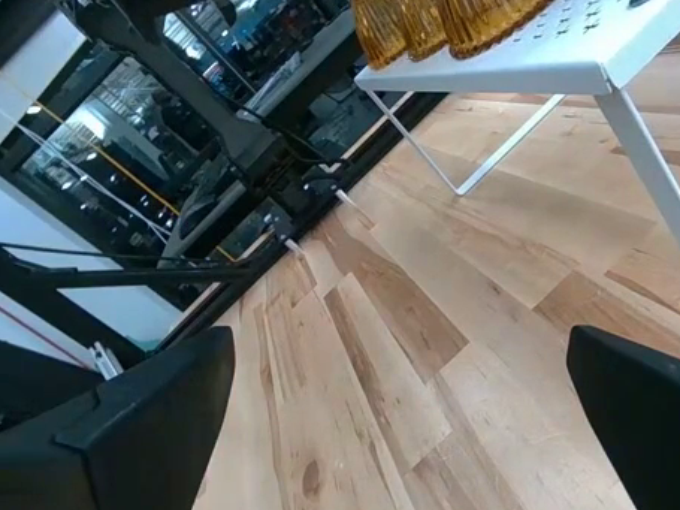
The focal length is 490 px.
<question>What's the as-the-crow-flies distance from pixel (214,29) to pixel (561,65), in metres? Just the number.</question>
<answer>3.190</answer>
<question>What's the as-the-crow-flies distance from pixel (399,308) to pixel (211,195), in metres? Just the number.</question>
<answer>0.882</answer>
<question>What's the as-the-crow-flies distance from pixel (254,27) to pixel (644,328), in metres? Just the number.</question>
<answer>3.182</answer>
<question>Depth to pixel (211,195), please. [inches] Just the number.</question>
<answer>47.5</answer>
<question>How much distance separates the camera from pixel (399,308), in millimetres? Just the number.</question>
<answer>428</answer>
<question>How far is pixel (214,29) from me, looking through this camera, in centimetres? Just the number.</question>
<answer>296.1</answer>
